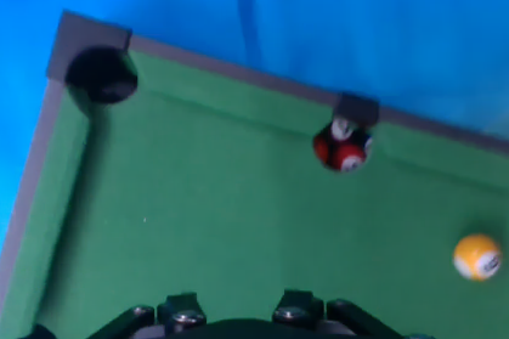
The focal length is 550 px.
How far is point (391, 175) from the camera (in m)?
0.324
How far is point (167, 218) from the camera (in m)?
0.323
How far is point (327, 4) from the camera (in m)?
0.370
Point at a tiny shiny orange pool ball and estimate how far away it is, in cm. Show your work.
Location: (476, 253)
Edges: (453, 257), (501, 257)
Size in the image = 501 - 453 = 48 px
True size ≈ 2.6 cm
Depth = focal length · true size / size in the image = 550 · 2.6 / 48 = 29.8 cm
